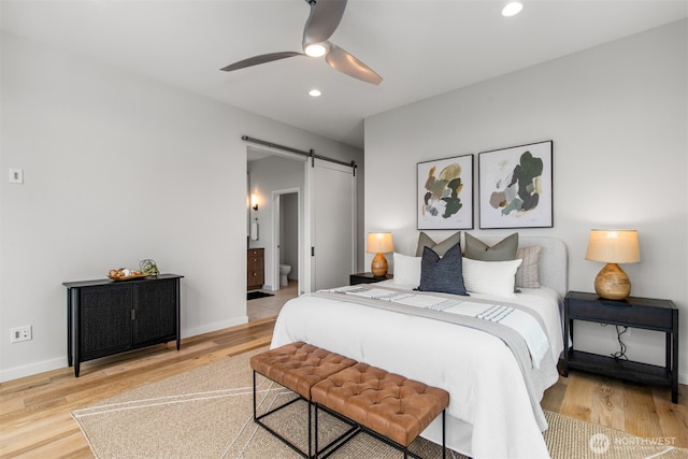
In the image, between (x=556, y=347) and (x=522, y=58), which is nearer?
(x=556, y=347)

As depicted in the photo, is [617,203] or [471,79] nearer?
[617,203]

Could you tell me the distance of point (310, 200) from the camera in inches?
205

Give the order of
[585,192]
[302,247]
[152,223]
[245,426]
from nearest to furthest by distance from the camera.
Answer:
1. [245,426]
2. [585,192]
3. [152,223]
4. [302,247]

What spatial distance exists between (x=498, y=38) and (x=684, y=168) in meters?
1.80

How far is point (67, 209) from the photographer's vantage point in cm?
292

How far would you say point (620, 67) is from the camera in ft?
9.14

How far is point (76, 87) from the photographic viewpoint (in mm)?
2998

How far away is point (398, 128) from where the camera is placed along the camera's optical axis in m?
4.30

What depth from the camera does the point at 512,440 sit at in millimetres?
1472

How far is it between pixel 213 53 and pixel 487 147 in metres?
2.93

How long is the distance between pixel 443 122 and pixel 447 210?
3.51 ft

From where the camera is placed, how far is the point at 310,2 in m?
2.16

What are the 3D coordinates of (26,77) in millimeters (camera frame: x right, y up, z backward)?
(-2710, 1293, -2738)

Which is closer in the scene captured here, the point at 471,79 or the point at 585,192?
the point at 585,192

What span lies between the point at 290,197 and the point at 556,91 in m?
6.59

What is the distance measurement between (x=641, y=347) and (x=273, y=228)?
5.94 m

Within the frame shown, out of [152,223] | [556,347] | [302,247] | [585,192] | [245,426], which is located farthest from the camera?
[302,247]

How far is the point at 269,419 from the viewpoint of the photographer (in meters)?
2.09

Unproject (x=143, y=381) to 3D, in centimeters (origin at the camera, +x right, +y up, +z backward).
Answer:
(-165, -125, -264)

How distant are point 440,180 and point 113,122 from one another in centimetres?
356

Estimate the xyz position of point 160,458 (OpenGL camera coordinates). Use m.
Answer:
(-0.98, -1.22, -1.72)

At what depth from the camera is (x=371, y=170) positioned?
15.0 feet
